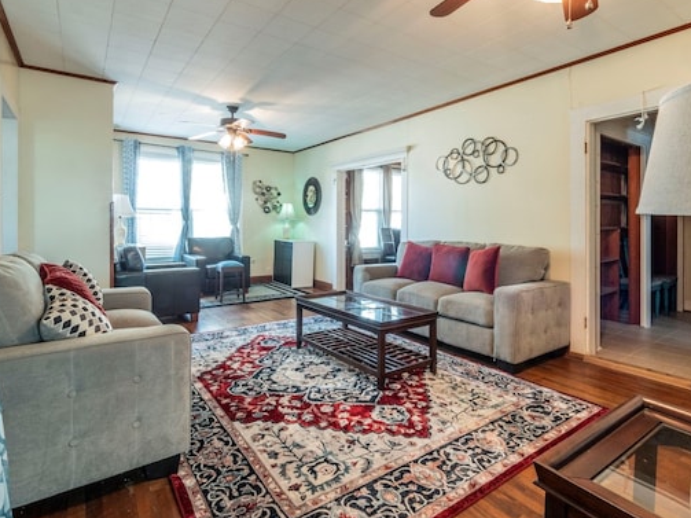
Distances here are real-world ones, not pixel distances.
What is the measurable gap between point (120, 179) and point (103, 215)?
2377 millimetres

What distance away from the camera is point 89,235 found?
4.02 metres

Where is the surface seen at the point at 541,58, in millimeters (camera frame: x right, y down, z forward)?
(1616, -1649, 3301)

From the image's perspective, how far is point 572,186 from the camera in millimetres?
3420

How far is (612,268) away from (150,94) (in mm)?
5630

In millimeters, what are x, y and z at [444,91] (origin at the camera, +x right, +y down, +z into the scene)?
(1017, -1721, 4132)

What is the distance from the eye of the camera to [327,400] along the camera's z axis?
8.29 ft

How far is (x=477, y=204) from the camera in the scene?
4.25 metres

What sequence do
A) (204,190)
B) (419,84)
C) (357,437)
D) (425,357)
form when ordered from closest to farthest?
(357,437), (425,357), (419,84), (204,190)

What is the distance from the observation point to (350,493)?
65.9 inches

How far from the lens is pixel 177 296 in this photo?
4.49 meters

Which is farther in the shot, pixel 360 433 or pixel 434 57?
pixel 434 57

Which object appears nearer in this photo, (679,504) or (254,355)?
(679,504)

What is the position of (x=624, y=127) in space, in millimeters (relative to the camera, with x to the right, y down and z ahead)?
(2948, -1394, 4246)

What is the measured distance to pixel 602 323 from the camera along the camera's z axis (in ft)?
14.9

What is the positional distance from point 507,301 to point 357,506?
193 cm

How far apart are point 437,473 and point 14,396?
170 centimetres

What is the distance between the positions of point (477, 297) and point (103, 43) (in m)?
3.60

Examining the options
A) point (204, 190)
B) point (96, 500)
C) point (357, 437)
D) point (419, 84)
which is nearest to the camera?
point (96, 500)

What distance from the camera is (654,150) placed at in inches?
31.3

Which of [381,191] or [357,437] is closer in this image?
[357,437]

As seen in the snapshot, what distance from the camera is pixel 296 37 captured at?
9.75 feet

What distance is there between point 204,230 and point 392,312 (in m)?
4.79
